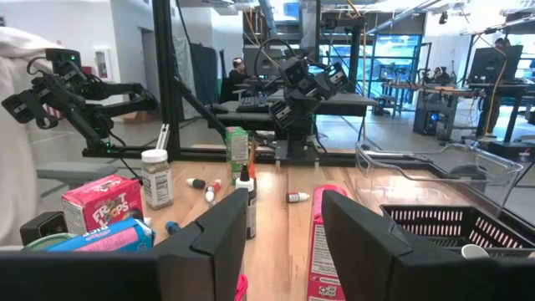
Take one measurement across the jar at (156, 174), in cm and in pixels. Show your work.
Physical span ≈ 10.9 cm
Endpoints: (154, 150), (159, 207)
Apparent span = sqrt((159 - 154)^2 + (207 - 150)^2) = 57 px
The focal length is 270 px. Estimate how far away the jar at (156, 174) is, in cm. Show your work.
Depth = focal length * physical span / apparent span = 270 * 10.9 / 57 = 51.6 cm
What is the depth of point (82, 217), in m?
0.291
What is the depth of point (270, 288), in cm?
32.9
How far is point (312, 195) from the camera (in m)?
0.584
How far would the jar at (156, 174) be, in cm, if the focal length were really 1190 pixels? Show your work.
Depth = focal length * physical span / apparent span = 1190 * 10.9 / 57 = 227.6 cm
